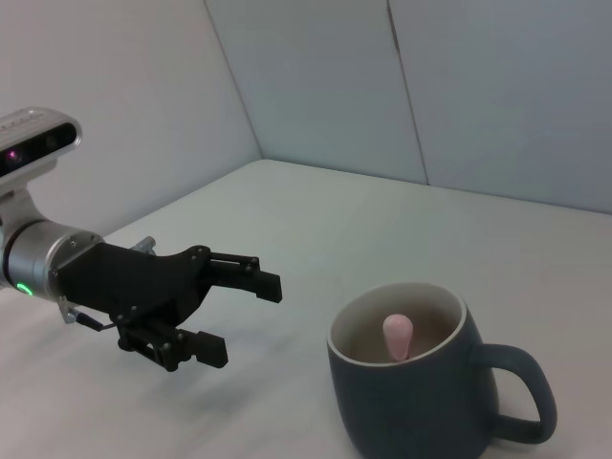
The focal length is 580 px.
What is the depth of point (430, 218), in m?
0.62
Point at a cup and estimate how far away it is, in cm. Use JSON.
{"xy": [427, 405], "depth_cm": 30.4}
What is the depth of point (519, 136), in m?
0.55
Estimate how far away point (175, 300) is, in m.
0.38
